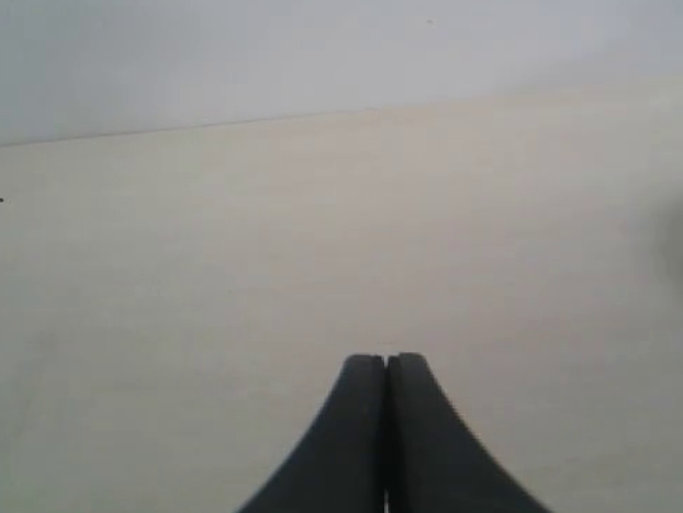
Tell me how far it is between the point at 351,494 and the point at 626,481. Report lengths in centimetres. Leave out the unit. 26.9
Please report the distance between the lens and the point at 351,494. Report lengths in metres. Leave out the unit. 0.077
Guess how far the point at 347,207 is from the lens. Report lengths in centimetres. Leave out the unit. 50.0
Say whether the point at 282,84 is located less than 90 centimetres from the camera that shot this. yes
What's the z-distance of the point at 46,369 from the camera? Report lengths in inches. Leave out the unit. 15.4
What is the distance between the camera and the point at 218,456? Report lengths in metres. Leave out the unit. 0.336
